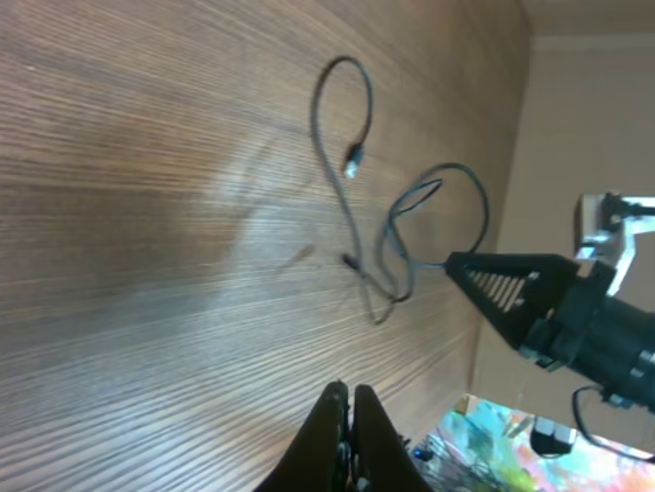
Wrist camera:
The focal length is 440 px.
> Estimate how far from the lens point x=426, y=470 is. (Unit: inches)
Close to 103 in.
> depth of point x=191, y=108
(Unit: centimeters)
Approximately 27 cm.
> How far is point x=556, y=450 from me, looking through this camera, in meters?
That's 1.35 m.
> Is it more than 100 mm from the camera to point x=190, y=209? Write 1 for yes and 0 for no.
1
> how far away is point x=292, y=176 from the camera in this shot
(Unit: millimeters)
354 mm from the camera.
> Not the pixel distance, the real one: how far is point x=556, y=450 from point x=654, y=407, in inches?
I'd say 52 in.
